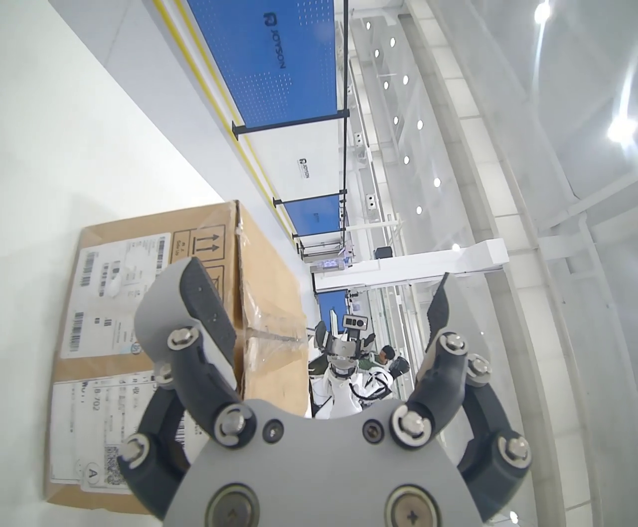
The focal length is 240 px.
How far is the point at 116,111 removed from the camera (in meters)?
0.277

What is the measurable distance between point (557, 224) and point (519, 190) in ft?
3.239

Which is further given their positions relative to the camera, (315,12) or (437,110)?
(437,110)

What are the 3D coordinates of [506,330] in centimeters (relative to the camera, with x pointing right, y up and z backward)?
(403.4, -148.0, -513.4)

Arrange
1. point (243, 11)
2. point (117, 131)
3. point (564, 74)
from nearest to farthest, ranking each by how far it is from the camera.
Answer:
point (117, 131)
point (243, 11)
point (564, 74)

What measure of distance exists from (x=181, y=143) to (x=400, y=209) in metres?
6.329

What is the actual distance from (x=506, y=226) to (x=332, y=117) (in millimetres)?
4517

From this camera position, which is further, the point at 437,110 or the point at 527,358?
the point at 437,110

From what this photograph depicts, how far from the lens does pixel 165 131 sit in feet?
4.281

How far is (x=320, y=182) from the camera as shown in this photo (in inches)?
128.36

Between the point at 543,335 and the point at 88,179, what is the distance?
6.244m

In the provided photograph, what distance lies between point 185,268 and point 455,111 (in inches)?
275.00

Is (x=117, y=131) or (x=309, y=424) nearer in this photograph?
(x=309, y=424)

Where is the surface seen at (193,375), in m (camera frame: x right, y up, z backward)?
(-0.040, -0.034, -0.070)

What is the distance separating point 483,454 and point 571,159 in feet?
18.702

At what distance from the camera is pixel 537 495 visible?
4284 mm

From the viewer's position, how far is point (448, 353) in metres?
0.075

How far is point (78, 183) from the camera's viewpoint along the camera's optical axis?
224 millimetres

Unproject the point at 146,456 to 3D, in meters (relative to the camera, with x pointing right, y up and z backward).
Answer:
(-0.050, -0.054, -0.062)

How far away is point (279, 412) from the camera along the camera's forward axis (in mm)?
64

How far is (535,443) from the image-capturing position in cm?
443.2

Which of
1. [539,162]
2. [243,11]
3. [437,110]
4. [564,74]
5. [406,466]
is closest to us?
[406,466]

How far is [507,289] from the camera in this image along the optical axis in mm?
5061
